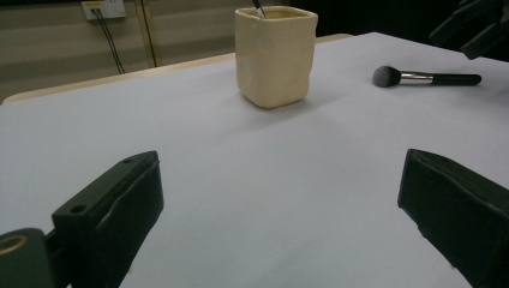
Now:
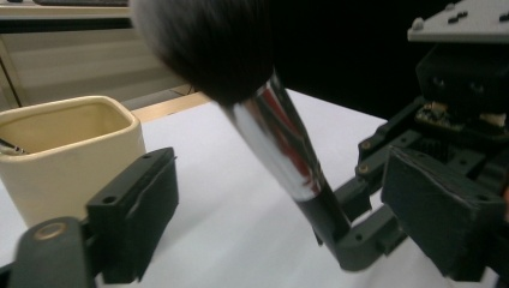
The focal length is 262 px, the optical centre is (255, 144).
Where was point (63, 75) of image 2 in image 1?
[184, 35]
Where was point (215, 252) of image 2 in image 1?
[348, 113]
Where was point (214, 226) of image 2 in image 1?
[345, 103]
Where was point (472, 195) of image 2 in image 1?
on the gripper
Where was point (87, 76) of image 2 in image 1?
[200, 37]
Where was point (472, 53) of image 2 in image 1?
out of view
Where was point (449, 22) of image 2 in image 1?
out of view
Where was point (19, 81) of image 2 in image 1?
[156, 39]
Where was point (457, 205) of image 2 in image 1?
on the gripper
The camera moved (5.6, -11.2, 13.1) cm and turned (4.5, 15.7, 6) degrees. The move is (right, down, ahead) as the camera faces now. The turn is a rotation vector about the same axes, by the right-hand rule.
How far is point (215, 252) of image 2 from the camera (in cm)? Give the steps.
Match in image 1: (348, 113)
Lens distortion: small
Without the rotation = (348, 113) rotated by (-4.5, -15.7, -6) degrees = (270, 130)
Parallax in y = 130 - 252 = -122 px
Pixels from centre = 130 - 144 = -14 px
Depth = (focal length × move down - pixels from centre × move ahead) / parallax = (262 × (-11.2) - (-14) × 13.1) / (-122) = (-2934.4 - (-183.4)) / (-122) = -2751 / (-122) = 22.5 cm
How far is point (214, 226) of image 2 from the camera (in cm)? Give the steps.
Match in image 1: (345, 103)
Lens distortion: small
Without the rotation = (345, 103) rotated by (-4.5, -15.7, -6) degrees = (266, 121)
Parallax in y = 121 - 226 = -105 px
Pixels from centre = 121 - 144 = -23 px
Depth = (focal length × move down - pixels from centre × move ahead) / parallax = (262 × (-11.2) - (-23) × 13.1) / (-105) = (-2934.4 - (-301.3)) / (-105) = -2633.1 / (-105) = 25.1 cm
